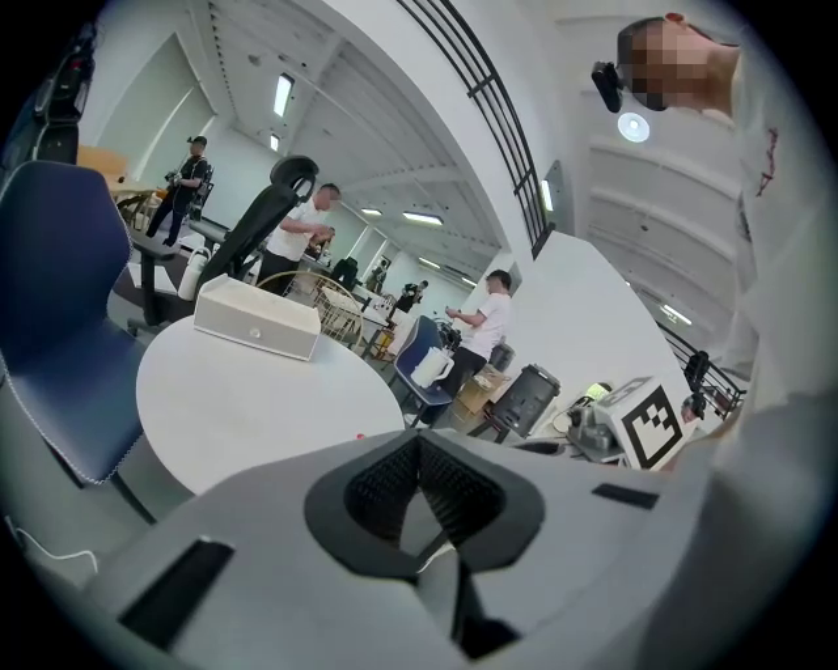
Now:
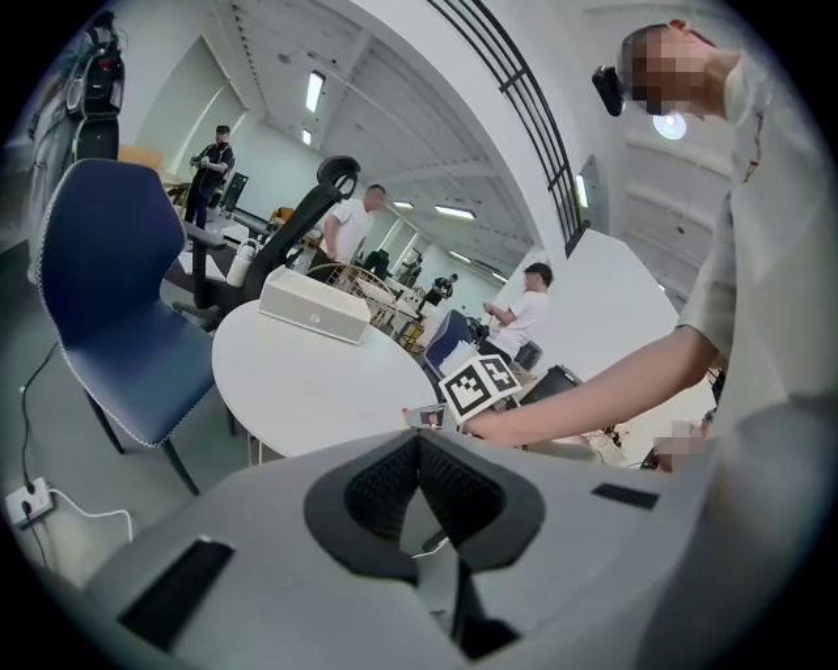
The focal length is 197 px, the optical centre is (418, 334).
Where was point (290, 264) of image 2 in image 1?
[241, 274]
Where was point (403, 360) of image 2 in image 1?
[363, 374]
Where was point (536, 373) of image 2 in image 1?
[509, 374]
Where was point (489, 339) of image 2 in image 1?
[462, 344]
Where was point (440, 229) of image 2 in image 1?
[409, 236]
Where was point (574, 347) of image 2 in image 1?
[546, 345]
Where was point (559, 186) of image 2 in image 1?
[525, 190]
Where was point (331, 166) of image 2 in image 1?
[287, 167]
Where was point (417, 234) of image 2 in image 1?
[386, 242]
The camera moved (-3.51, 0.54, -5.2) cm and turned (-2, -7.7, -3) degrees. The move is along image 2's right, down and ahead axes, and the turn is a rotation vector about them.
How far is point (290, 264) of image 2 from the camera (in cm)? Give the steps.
Same point in image 1: (241, 274)
Lens distortion: too large to triangulate
Depth by eye: about 78.8 cm
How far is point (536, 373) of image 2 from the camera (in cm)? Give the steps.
Same point in image 1: (509, 374)
Lens distortion: too large to triangulate
Depth by eye: about 305.1 cm
